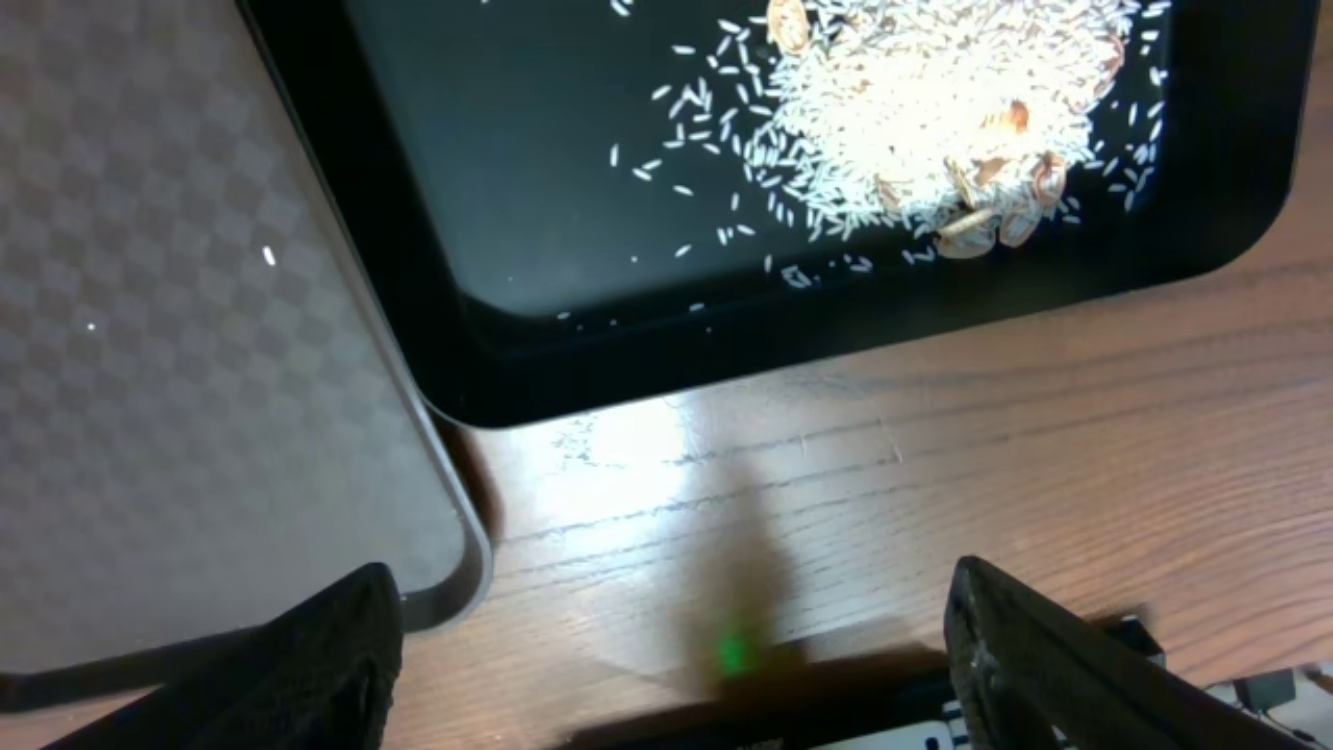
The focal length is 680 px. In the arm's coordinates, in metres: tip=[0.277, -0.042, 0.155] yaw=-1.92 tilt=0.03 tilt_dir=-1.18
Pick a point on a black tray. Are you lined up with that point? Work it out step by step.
Black tray: pixel (507, 82)
Where the gripper would land: (651, 287)
Error right in the picture: about -0.047 m
Error up in the picture: about 0.069 m
Picture right, in the arm's axes = (cos(yaw), sin(yaw)) = (cos(-1.92), sin(-1.92)) = (-0.342, -0.940)
Picture up, in the arm's axes = (-sin(yaw), cos(yaw)) = (0.940, -0.342)
Move = error right * picture right + error up * picture up = -0.047 * (-0.342, -0.940) + 0.069 * (0.940, -0.342) = (0.081, 0.021) m
New position = tip + move = (0.277, -0.042) + (0.081, 0.021) = (0.358, -0.021) m
Distance to move = sqrt(0.081^2 + 0.021^2) = 0.084 m
Lined up (within 0.02 m)? 0.084 >= 0.02, so no
